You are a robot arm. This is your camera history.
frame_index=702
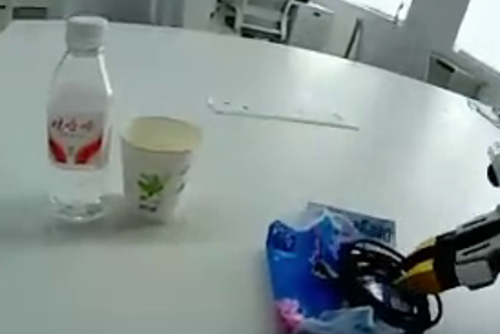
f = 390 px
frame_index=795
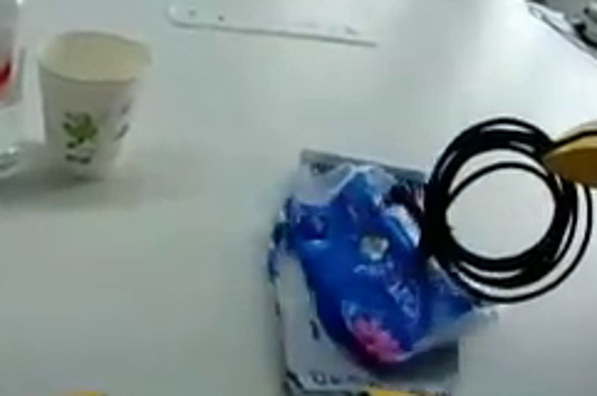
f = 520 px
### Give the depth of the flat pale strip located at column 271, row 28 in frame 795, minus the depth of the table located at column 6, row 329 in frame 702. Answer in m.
0.403 m

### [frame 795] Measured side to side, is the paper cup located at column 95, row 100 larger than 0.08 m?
Nope

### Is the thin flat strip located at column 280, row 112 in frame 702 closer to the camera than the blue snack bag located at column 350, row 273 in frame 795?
Nope

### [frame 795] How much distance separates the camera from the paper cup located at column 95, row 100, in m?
Approx. 0.296 m

